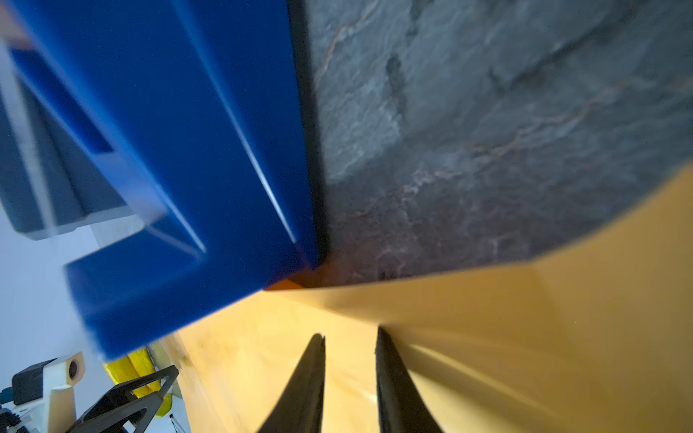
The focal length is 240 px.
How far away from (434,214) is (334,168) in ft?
0.12

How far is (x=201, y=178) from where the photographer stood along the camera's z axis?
0.197 feet

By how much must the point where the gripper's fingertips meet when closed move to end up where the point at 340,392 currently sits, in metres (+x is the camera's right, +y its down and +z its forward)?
(-0.004, 0.037, 0.030)

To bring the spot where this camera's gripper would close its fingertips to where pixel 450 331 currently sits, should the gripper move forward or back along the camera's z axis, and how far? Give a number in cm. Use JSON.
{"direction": "back", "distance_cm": 1.7}

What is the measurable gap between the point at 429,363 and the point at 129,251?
0.10 m

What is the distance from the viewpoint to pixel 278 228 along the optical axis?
78 millimetres

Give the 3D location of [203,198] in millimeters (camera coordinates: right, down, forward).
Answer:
(-37, -2, 61)

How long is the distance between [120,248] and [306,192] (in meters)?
0.06

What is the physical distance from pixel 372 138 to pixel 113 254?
88 millimetres

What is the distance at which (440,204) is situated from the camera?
0.223 feet

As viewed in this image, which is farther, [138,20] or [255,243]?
[255,243]

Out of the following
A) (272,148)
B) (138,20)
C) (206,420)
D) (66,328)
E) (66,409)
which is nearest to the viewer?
(138,20)

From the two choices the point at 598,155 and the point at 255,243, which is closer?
the point at 598,155

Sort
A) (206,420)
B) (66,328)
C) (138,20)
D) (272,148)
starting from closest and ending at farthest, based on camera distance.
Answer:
1. (138,20)
2. (272,148)
3. (206,420)
4. (66,328)

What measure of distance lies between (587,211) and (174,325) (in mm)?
98

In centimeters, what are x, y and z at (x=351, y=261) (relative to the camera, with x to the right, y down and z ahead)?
(0.0, 1.9, 9.4)

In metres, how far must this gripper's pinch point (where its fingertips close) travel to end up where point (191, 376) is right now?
0.38

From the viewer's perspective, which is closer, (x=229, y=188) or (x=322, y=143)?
(x=229, y=188)

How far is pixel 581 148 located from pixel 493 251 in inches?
1.09

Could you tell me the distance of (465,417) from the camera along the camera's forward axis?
0.08m

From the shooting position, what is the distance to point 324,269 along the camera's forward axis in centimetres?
10.5

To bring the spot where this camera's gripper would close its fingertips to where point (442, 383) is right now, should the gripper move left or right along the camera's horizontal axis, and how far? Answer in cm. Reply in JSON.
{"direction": "right", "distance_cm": 3.3}

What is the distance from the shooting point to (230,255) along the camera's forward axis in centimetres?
6.8

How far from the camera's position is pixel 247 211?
0.229 feet

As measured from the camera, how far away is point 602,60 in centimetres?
4.4

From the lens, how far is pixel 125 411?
27.8 cm

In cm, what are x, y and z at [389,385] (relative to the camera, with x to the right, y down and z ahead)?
(1.1, 4.6, 6.8)
